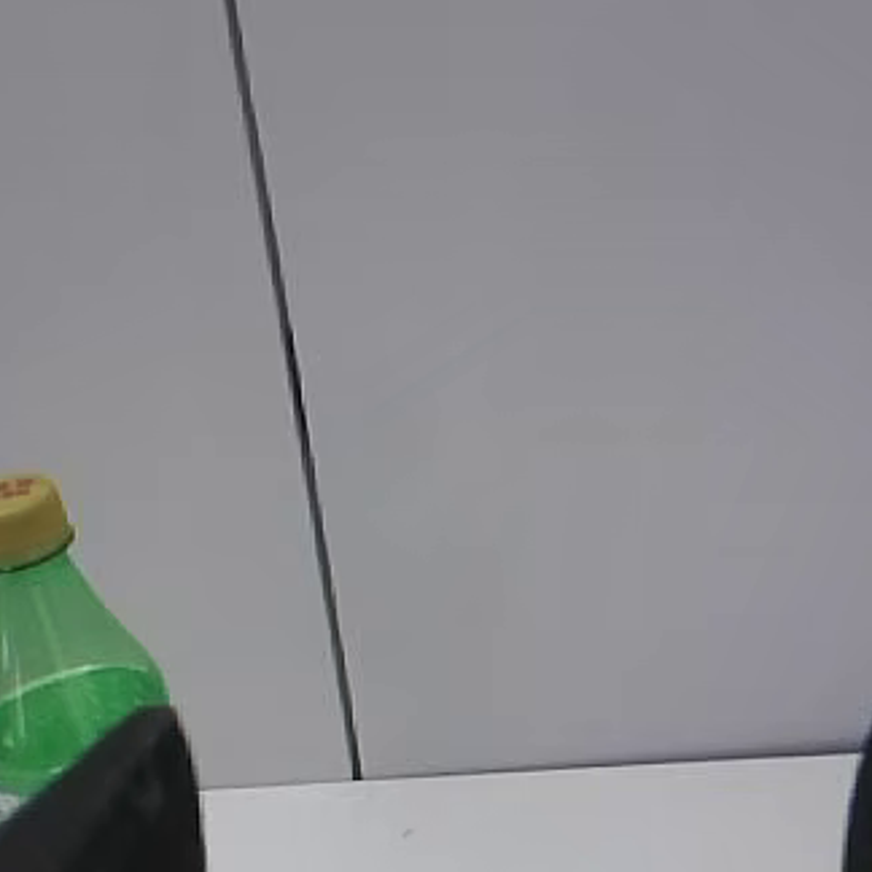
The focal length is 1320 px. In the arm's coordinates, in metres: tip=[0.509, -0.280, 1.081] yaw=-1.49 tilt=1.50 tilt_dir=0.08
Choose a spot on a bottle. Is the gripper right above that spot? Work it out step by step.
Bottle: at (60, 674)
Going straight down, the gripper lands: below the picture
Offset right in the picture ≈ -0.124 m
Offset up in the picture ≈ 0.207 m
Picture right, in the arm's axes = (cos(yaw), sin(yaw)) = (cos(-1.49), sin(-1.49)) = (0.081, -0.997)
Picture up, in the arm's axes = (-sin(yaw), cos(yaw)) = (0.997, 0.081)
Move = offset right × picture right + offset up × picture up = -0.124 × (0.081, -0.997) + 0.207 × (0.997, 0.081) = (0.196, 0.140) m
Goal = tip + move = (0.509, -0.280) + (0.196, 0.140) = (0.705, -0.140) m
Length of the move = √(0.196² + 0.140²) = 0.241 m
Lined up (within 0.02 m)? 0.241 ≥ 0.02, so no
